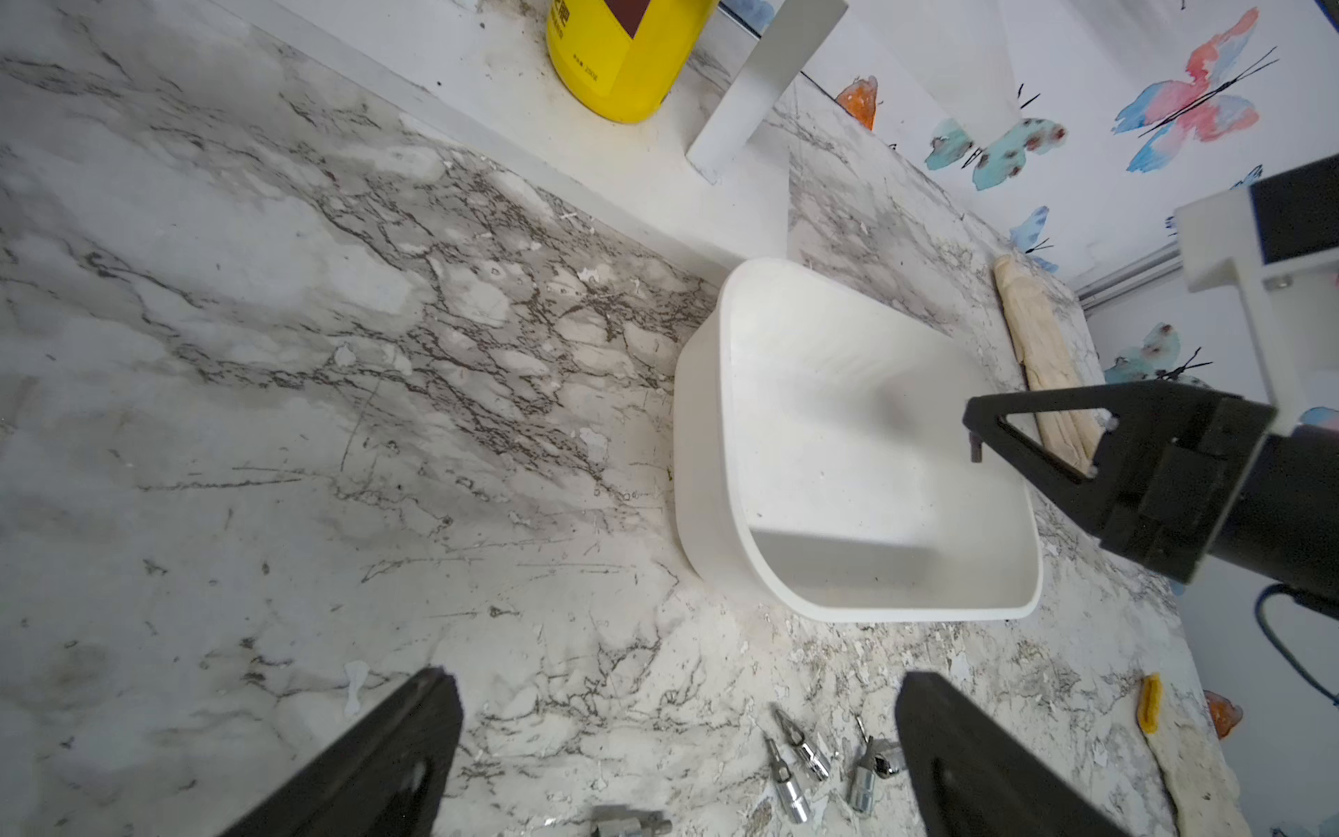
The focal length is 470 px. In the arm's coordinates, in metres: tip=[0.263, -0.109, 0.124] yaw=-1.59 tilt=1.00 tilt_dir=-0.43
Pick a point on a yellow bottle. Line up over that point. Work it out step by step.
Yellow bottle: pixel (623, 65)
Where the gripper would land: (523, 670)
Gap right in the picture ≈ 0.001 m
Gap up in the picture ≈ 0.263 m
Picture right, in the arm's axes = (cos(yaw), sin(yaw)) = (cos(-1.59), sin(-1.59)) = (-0.019, -1.000)
Picture up, in the arm's axes = (-sin(yaw), cos(yaw)) = (1.000, -0.019)
Move = gap right × picture right + gap up × picture up = 0.001 × (-0.019, -1.000) + 0.263 × (1.000, -0.019) = (0.263, -0.006) m
Goal = tip + move = (0.263, -0.109) + (0.263, -0.006) = (0.526, -0.115) m
Length of the move = √(0.263² + (-0.006)²) = 0.263 m
Lined up already (within 0.02 m)? 0.263 ≥ 0.02, so no
